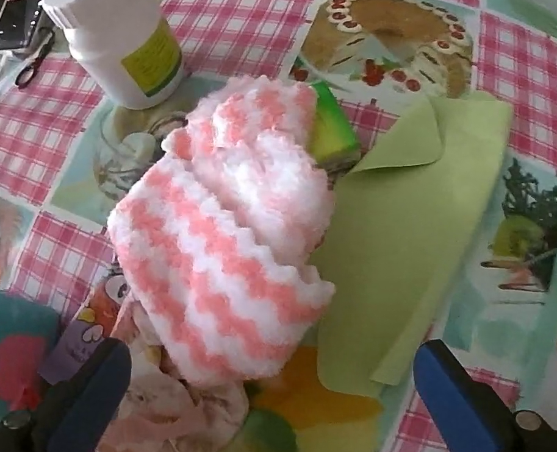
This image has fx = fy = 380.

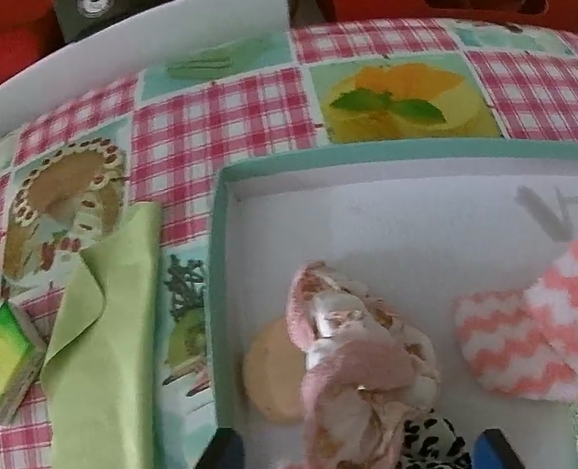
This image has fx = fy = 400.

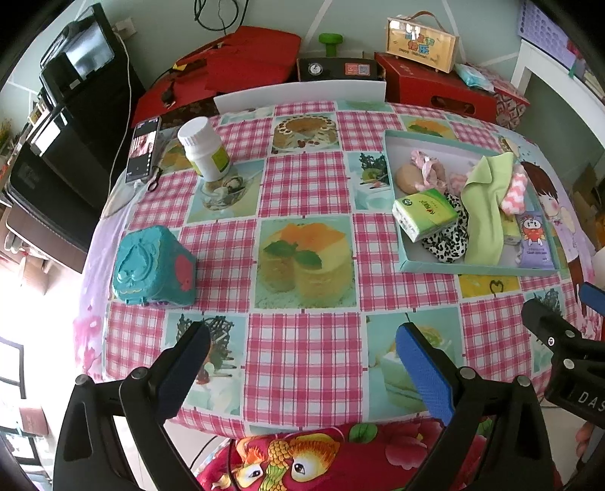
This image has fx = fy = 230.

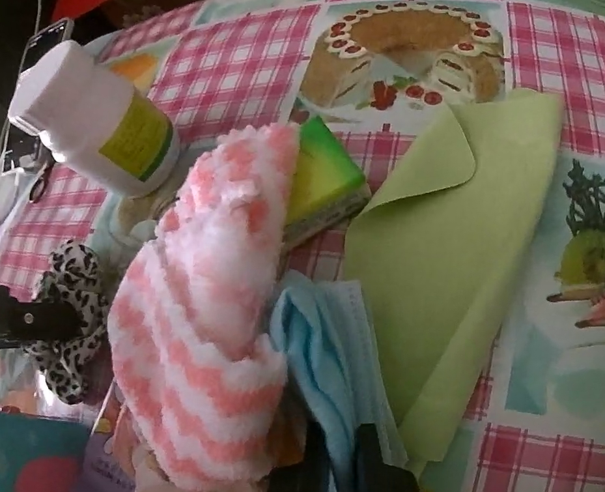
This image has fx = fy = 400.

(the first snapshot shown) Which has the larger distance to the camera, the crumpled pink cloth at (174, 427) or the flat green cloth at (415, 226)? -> the flat green cloth
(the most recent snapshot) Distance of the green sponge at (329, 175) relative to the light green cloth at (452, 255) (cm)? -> about 5.8 cm
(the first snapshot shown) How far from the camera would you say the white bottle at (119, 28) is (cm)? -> about 16.2 cm
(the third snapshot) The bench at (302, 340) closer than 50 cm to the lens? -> yes
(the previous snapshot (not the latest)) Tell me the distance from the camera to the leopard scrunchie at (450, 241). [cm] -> about 23.2 cm
